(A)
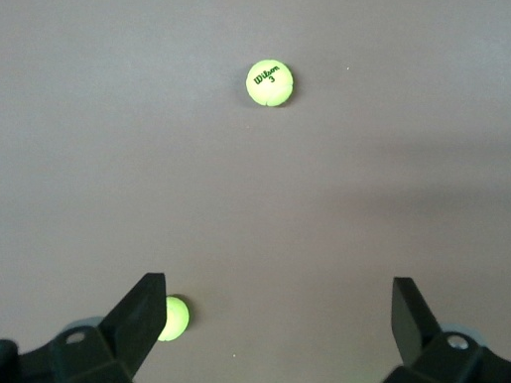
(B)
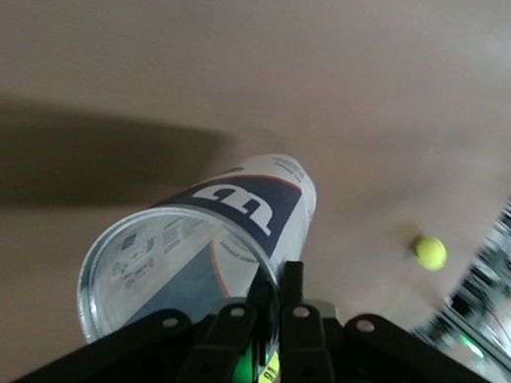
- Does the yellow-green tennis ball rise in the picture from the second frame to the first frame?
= yes
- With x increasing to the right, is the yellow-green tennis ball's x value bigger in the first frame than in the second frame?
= no
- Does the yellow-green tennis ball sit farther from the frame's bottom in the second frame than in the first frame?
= no
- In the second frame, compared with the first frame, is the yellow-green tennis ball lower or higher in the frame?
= lower
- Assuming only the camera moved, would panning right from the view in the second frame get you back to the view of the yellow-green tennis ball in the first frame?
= yes
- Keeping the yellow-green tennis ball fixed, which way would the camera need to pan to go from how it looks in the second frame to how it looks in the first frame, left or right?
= right
